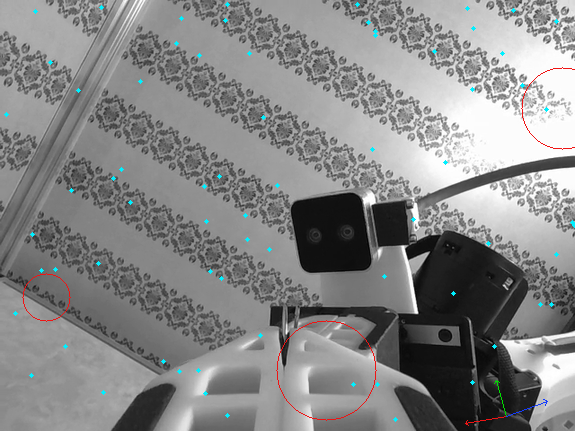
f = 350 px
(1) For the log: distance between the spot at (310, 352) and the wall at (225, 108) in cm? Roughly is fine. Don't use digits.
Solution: Sixty-three centimetres
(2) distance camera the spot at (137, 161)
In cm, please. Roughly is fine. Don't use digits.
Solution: Sixty-seven centimetres
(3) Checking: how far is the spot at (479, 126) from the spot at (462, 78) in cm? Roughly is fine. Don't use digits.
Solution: Nine centimetres
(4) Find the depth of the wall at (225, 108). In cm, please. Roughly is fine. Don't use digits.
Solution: Sixty-five centimetres
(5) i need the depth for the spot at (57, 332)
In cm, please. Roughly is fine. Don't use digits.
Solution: Fifty-five centimetres
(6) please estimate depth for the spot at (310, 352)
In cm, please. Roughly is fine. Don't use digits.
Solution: Eight centimetres
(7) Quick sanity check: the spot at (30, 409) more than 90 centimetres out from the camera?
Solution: No
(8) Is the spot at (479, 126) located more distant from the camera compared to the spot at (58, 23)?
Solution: Yes
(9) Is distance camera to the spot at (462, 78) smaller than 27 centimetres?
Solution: No
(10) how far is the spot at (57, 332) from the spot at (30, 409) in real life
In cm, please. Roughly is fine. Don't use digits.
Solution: Sixteen centimetres
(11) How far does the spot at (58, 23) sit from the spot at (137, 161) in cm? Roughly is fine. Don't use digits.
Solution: Twenty-four centimetres
